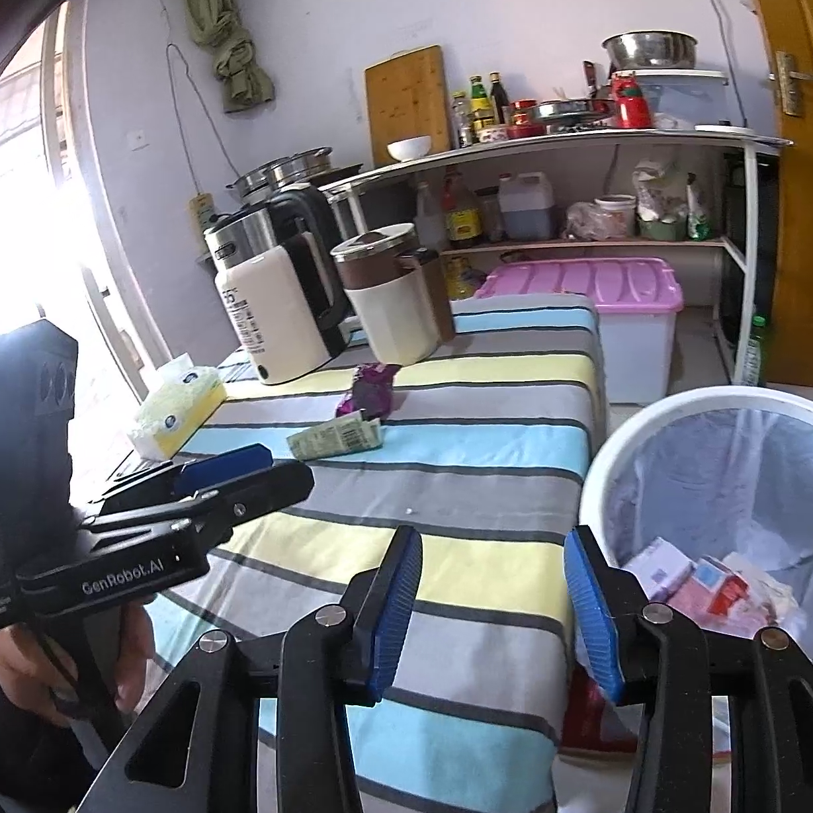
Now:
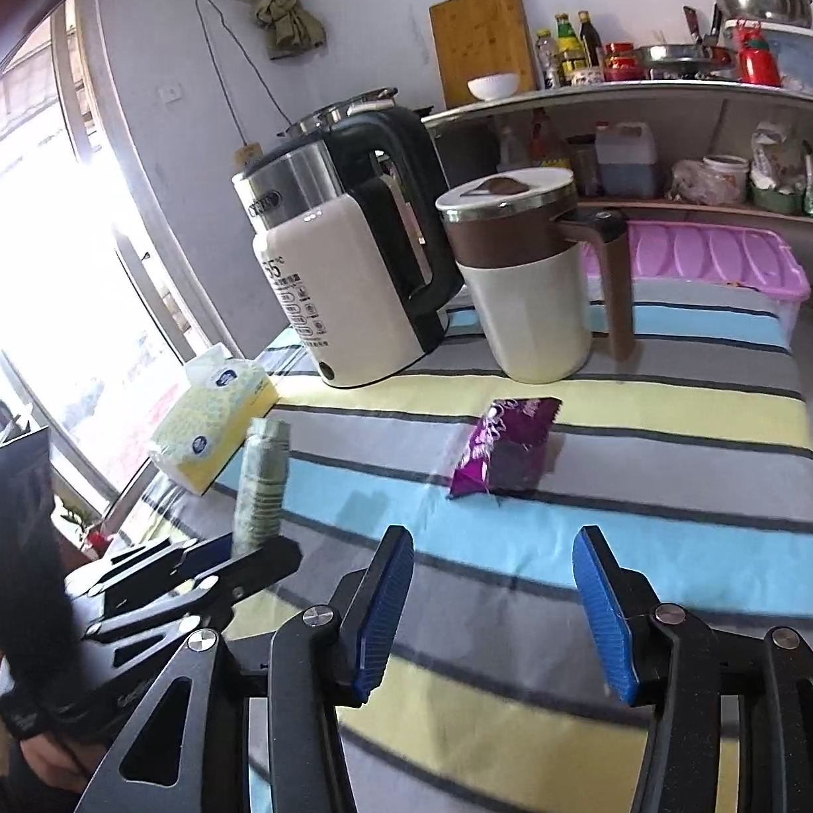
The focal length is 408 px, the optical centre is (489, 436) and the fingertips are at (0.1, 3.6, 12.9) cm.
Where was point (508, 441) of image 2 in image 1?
[361, 383]
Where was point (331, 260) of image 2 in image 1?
[269, 291]
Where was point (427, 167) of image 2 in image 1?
[328, 229]
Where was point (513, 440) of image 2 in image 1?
[365, 383]
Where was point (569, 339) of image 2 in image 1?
[418, 334]
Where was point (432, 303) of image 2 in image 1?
[335, 320]
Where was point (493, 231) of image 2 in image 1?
[362, 265]
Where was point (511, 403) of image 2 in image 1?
[368, 365]
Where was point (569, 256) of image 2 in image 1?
[409, 278]
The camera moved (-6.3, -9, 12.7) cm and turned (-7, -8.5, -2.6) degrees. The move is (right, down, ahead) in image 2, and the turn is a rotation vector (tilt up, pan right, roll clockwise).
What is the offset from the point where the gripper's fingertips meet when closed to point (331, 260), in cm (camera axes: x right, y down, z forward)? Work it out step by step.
In image 1: (269, 291)
Lens distortion: too large to triangulate
Depth by eye ≈ 27.4 cm
Right of the camera ≈ -12.1 cm
Down from the camera ≈ -13.5 cm
Offset = (right, down, depth) - fingertips = (-12.1, -13.5, 27.4) - (0.1, 3.6, 12.9) = (-12.2, -17.1, 14.5) cm
Would the fingertips close on that exact spot? no
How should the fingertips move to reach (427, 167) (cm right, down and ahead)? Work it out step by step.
In image 1: (328, 229)
Lens distortion: too large to triangulate
Depth by eye ≈ 22.7 cm
Right of the camera ≈ -4.2 cm
Down from the camera ≈ -17.9 cm
Offset = (right, down, depth) - fingertips = (-4.2, -17.9, 22.7) - (0.1, 3.6, 12.9) = (-4.3, -21.5, 9.8) cm
Would the fingertips close on that exact spot? no
